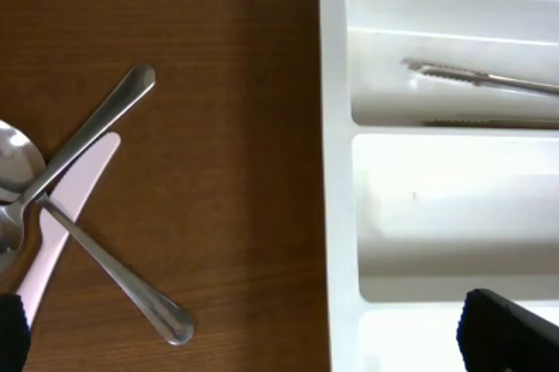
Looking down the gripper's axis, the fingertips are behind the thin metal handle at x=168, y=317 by 14 cm.
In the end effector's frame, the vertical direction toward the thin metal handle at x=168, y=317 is down.
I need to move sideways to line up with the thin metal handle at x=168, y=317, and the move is 5 cm left.
